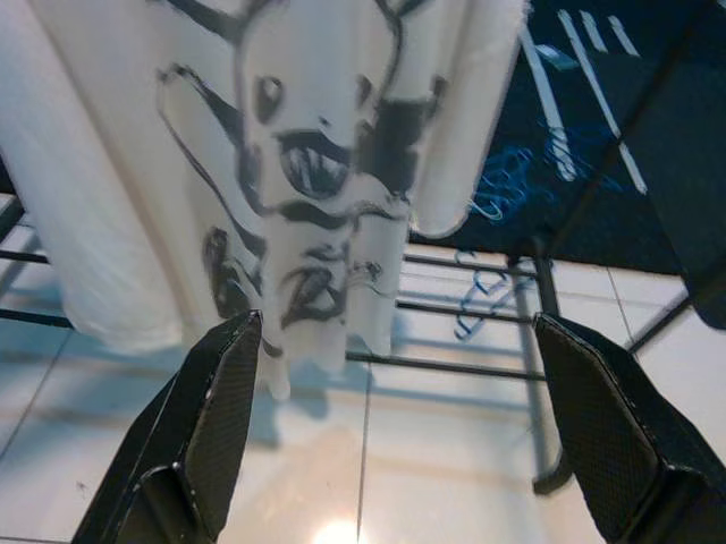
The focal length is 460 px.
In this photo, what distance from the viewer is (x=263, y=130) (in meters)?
0.30

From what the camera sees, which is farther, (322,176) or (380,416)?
(380,416)

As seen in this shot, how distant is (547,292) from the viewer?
823 mm

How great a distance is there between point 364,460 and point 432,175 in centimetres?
54.1

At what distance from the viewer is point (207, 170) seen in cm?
29.8

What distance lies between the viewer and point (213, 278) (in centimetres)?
37.4

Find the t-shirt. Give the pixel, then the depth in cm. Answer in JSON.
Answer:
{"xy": [283, 149], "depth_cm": 32.3}

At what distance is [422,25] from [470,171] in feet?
0.50

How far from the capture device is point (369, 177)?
1.384 feet

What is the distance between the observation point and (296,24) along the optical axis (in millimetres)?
258

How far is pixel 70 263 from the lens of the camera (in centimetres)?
28.2

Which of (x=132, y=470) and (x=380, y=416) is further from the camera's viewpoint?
(x=380, y=416)

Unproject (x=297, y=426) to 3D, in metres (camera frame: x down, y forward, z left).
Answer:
(0.276, 0.795, 0.113)

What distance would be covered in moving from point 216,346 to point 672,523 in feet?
0.27

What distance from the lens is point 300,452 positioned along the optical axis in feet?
2.53

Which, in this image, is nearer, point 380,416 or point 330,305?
point 330,305

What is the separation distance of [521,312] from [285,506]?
59.2 centimetres

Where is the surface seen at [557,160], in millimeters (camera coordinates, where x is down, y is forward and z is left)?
(-295, 1268, -537)
